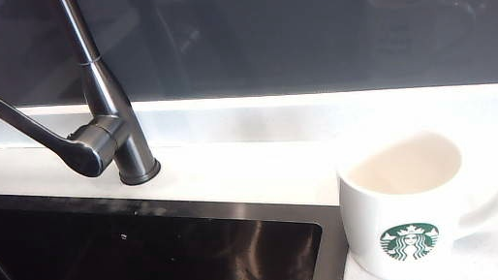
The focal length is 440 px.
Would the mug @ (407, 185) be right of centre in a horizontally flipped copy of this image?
no

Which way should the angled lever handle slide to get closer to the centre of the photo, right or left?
right

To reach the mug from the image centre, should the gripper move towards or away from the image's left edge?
away from

